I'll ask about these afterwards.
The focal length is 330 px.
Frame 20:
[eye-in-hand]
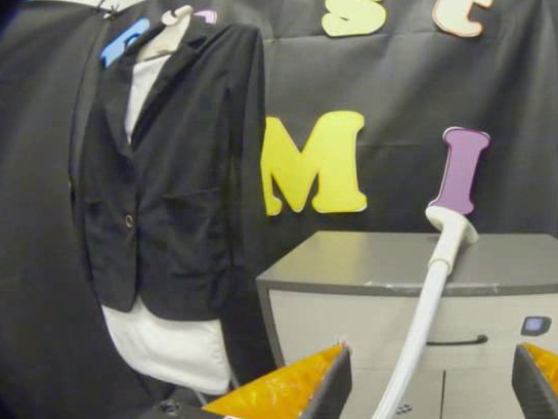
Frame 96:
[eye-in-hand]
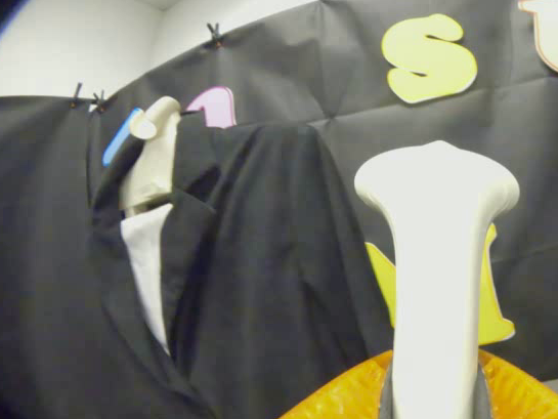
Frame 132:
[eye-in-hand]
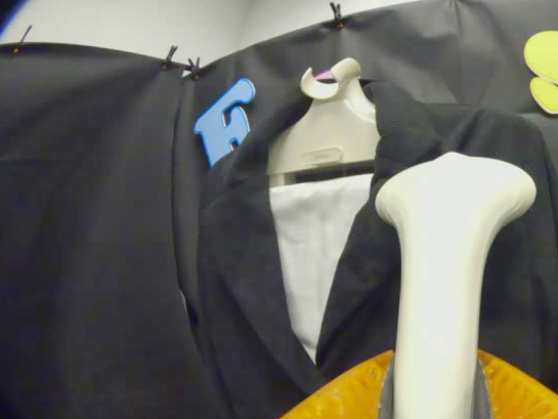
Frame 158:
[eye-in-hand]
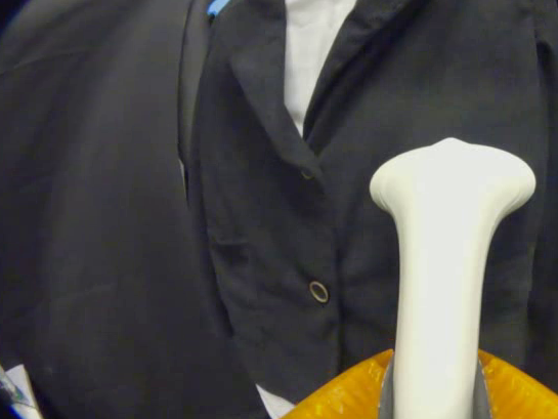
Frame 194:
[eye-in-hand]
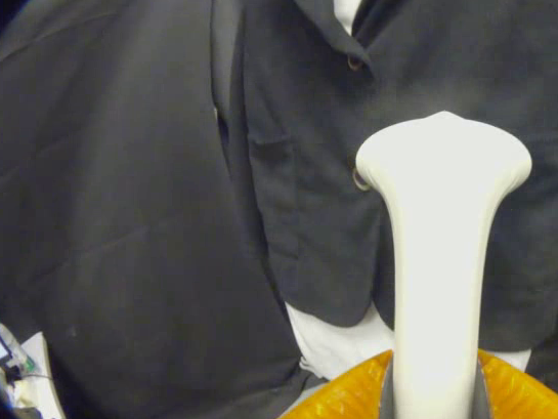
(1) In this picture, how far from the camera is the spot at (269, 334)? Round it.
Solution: about 129 centimetres
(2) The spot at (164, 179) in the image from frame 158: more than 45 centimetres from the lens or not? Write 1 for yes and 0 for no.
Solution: 1
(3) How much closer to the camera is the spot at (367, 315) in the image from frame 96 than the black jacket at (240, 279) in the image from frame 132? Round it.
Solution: 5 centimetres
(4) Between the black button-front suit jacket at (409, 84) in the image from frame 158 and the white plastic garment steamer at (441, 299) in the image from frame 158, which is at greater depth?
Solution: the black button-front suit jacket
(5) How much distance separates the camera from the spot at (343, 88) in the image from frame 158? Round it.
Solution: about 26 centimetres
